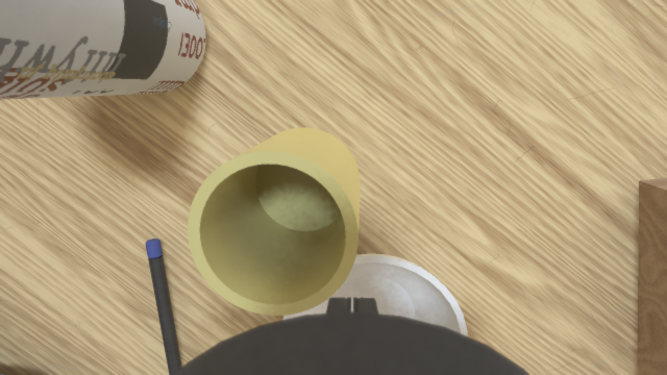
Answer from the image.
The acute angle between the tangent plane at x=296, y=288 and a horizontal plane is 90°.
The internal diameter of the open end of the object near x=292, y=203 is 47 mm.
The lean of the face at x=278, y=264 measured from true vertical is 0°.
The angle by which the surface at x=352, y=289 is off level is 0°.
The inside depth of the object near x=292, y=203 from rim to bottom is 79 mm.
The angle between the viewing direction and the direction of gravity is 13°.
